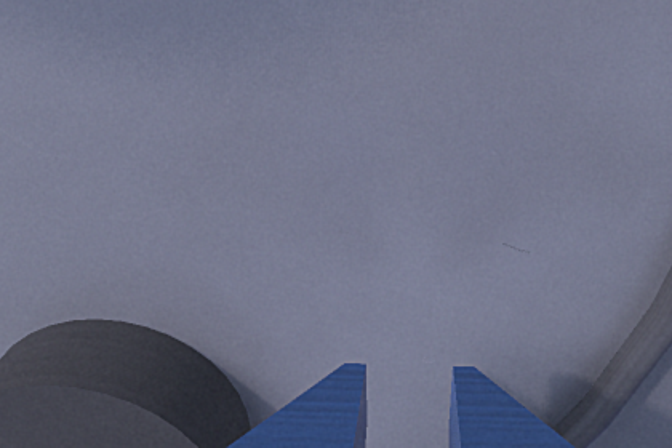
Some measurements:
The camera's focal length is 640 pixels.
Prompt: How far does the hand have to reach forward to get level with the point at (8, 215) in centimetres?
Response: About 2.1 cm, forward only.

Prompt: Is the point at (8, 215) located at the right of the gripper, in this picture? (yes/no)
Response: No.

